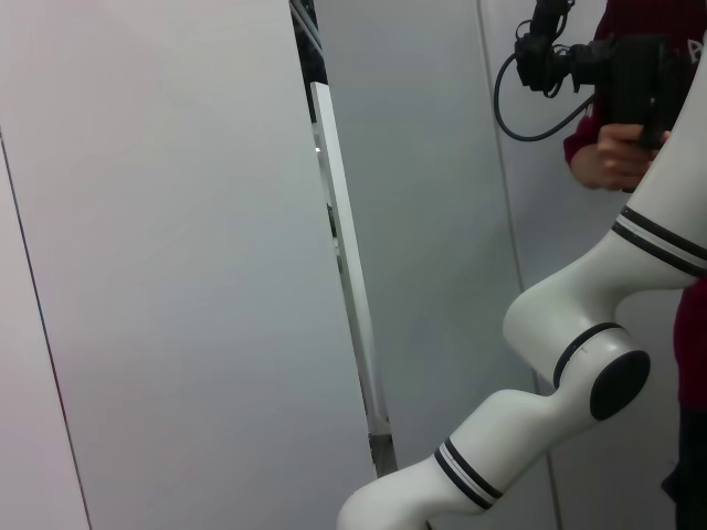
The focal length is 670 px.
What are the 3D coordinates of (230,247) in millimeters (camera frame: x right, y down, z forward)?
(-151, -27, 874)

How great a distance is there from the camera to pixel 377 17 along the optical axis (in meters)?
1.430

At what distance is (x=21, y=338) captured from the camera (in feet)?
2.765

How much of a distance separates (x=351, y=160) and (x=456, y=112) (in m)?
0.254

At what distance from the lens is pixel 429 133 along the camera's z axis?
141.2 cm

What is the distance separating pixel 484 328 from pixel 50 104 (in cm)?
93.1

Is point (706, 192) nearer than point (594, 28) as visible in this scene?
Yes

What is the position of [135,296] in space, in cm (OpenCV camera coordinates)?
(-27.5, 3.6, 88.1)

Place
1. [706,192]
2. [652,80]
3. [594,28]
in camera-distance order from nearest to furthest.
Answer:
[706,192] < [652,80] < [594,28]

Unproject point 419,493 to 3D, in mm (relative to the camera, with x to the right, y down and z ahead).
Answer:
(57, 175, 527)

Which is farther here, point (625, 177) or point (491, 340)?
point (491, 340)

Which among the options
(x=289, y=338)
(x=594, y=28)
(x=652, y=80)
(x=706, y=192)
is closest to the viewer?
(x=706, y=192)

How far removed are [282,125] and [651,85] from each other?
1.422 ft

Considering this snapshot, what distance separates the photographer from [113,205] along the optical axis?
869mm

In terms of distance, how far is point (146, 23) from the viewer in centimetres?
84.9

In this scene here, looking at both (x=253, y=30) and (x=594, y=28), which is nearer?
(x=253, y=30)

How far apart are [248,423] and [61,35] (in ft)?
1.799

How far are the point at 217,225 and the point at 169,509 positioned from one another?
38.9 cm

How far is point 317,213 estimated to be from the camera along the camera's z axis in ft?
2.864

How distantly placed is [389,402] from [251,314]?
0.742 m

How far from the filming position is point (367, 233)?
4.927 ft

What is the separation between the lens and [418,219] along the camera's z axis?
56.95 inches

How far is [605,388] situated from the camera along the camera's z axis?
0.493 metres
